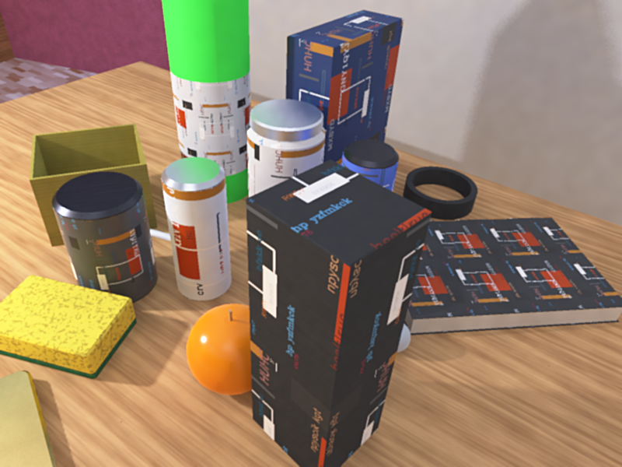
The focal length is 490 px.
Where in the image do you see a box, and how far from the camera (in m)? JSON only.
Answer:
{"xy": [346, 75], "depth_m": 0.546}

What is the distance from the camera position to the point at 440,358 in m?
0.441

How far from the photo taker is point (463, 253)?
52.6 centimetres

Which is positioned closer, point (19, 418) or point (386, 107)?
point (19, 418)

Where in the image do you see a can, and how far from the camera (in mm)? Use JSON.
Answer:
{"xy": [107, 233], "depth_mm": 413}

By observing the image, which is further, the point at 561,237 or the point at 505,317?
the point at 561,237

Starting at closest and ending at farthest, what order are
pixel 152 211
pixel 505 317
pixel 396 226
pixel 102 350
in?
pixel 396 226, pixel 102 350, pixel 505 317, pixel 152 211

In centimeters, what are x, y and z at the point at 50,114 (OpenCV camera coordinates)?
(-41.7, -19.2, 78.9)

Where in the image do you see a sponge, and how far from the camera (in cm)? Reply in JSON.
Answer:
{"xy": [64, 325], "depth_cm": 40.6}

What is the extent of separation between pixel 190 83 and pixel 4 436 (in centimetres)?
36.0

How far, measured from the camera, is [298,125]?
0.481 metres

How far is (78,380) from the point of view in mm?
403

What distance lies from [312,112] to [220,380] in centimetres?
28.3

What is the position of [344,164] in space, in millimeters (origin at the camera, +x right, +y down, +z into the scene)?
(31, -65, 464)

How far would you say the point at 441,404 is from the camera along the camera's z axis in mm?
403

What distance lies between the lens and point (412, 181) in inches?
25.77

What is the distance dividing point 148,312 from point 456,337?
292mm

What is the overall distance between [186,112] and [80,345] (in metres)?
0.275

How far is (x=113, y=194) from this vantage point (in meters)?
0.424

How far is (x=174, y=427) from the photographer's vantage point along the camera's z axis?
1.228 feet
